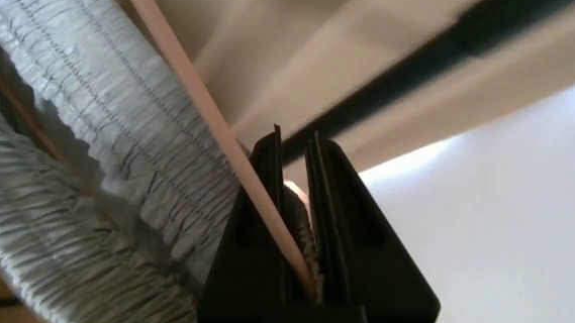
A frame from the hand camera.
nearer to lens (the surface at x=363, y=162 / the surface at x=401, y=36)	The surface at x=401, y=36
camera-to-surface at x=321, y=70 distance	664 millimetres
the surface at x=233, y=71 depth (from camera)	619 millimetres
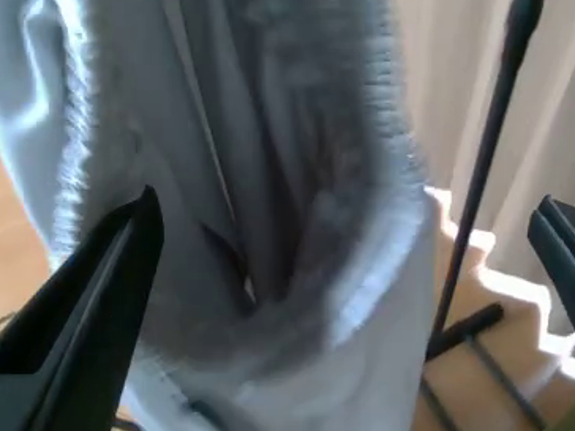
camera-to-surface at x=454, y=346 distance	1070 millimetres
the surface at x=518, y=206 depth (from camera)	947 millimetres
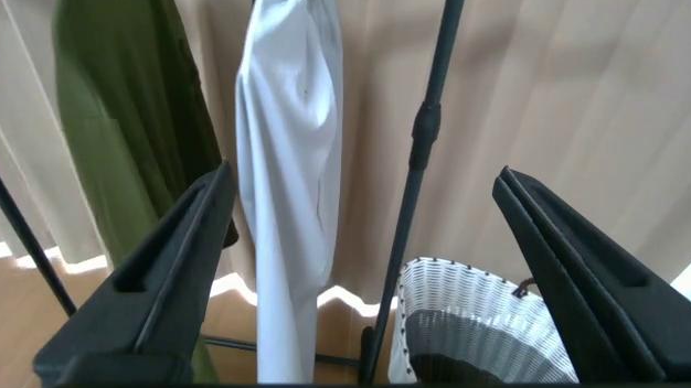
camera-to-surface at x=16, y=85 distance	660 millimetres
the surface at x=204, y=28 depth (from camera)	632 millimetres
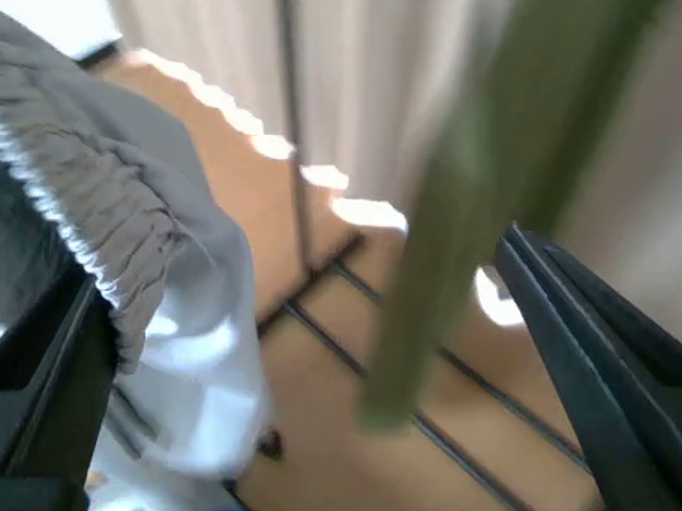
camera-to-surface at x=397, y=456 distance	964 millimetres
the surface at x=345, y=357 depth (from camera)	1053 millimetres
